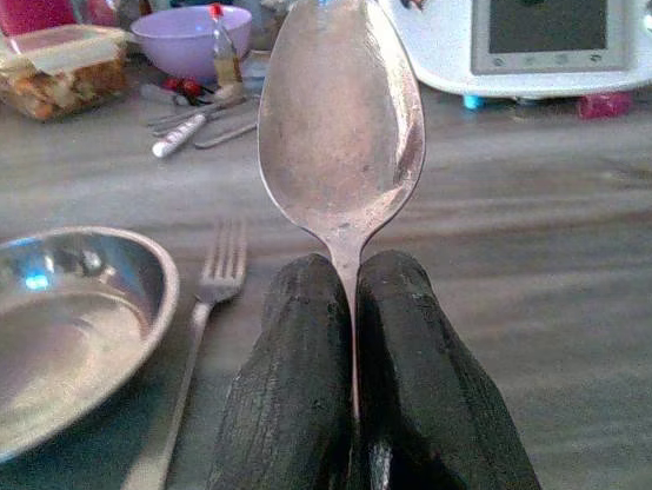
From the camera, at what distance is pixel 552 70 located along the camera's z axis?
1.273 ft

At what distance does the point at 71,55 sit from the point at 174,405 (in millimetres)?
406

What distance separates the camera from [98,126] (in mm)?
453

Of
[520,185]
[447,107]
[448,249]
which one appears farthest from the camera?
[447,107]

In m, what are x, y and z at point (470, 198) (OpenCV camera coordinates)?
(0.090, -0.029, 0.300)

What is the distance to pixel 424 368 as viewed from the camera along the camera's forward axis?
0.064 meters

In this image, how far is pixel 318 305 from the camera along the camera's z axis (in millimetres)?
74

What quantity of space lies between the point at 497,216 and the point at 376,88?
0.185m

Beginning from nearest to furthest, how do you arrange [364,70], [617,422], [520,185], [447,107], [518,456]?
[518,456] < [364,70] < [617,422] < [520,185] < [447,107]

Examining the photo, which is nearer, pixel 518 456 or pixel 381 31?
pixel 518 456

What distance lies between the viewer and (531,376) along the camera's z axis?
18.4 cm

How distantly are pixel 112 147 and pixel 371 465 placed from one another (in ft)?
1.349

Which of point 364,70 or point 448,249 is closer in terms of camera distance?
point 364,70

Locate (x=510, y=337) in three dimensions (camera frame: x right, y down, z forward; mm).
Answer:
(77, 39, 201)

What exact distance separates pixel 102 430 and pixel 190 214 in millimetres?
159

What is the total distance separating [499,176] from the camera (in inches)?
12.70

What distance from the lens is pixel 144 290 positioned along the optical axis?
212 millimetres

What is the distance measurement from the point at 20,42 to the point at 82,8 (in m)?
0.155

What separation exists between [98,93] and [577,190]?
18.09 inches

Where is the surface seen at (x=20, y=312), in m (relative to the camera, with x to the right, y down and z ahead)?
(-0.148, 0.033, 0.224)

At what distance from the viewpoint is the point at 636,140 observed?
35.1 cm

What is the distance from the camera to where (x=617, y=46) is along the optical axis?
381mm
